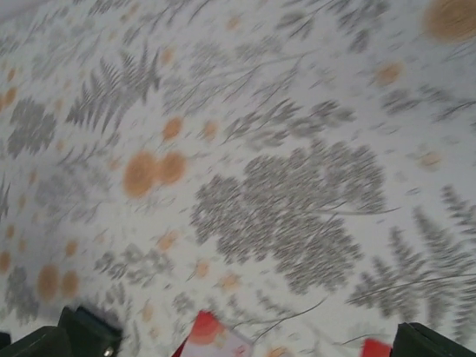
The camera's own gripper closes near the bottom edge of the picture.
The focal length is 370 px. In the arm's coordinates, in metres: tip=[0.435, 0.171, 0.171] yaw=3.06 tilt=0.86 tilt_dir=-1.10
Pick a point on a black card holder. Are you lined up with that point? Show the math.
Black card holder: pixel (94, 336)
Where the gripper would land if lowered straight down: (377, 324)
Error right in the picture: about -0.240 m
Error up in the picture: about -0.014 m
Picture right, in the arm's axes = (cos(yaw), sin(yaw)) = (cos(3.06), sin(3.06)) = (-0.997, 0.082)
Picture up, in the arm's axes = (-sin(yaw), cos(yaw)) = (-0.082, -0.997)
Move = error right * picture right + error up * picture up = -0.240 * (-0.997, 0.082) + (-0.014) * (-0.082, -0.997) = (0.240, -0.006) m
Goal = tip + move = (0.435, 0.171) + (0.240, -0.006) = (0.675, 0.165) m
Distance to move = sqrt(0.240^2 + (-0.006)^2) = 0.240 m
Lined up (within 0.02 m)? 0.240 >= 0.02, so no
